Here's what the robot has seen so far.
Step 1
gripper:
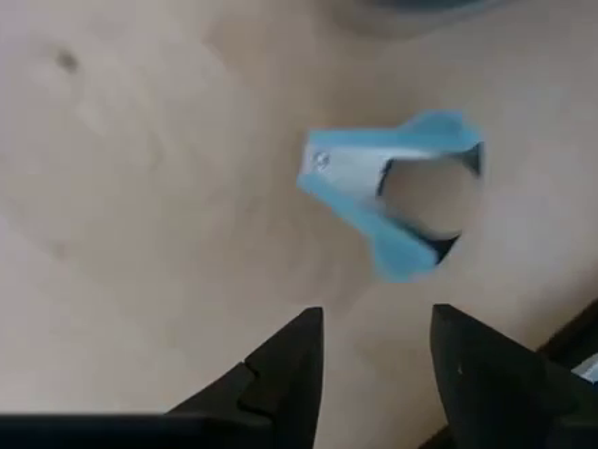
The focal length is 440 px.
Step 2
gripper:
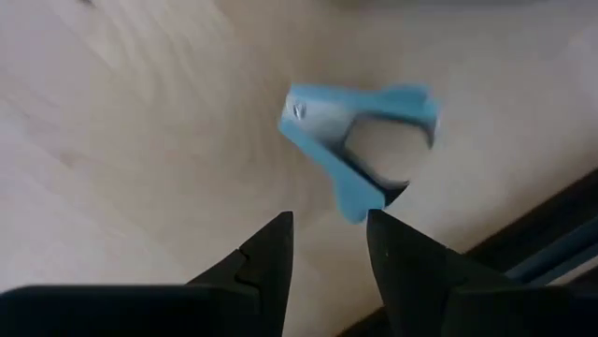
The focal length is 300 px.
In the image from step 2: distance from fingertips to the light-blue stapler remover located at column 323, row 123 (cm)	4
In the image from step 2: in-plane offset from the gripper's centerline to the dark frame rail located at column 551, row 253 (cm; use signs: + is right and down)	(10, 3)
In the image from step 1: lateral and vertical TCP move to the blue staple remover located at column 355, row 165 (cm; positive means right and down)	(0, -3)
